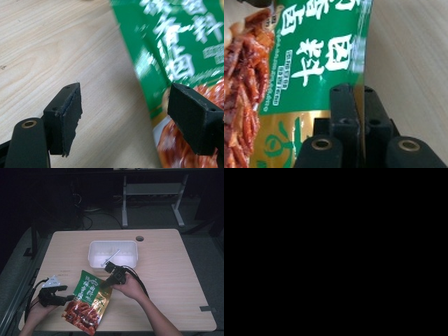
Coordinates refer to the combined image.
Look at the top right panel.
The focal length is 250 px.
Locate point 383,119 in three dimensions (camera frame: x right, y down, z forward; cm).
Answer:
(1.5, 1.1, 8.0)

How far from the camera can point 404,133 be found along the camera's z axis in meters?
0.164

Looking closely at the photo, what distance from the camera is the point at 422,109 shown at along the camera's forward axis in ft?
0.537

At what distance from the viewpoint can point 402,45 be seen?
18.1cm

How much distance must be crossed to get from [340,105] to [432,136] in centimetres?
9.3

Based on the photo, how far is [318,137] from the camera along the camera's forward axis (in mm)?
73

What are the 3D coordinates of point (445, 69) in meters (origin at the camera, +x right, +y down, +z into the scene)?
(0.070, -0.010, 0.165)

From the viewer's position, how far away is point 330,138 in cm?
7.3

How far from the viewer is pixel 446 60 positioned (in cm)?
16.6

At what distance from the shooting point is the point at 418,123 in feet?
0.532

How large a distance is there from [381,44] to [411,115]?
0.056 meters

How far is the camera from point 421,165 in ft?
0.202

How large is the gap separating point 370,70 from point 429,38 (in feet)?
0.148

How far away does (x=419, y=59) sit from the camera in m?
0.173

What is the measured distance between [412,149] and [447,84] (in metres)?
0.107

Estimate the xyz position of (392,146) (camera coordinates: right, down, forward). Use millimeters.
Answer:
(15, 17, 70)
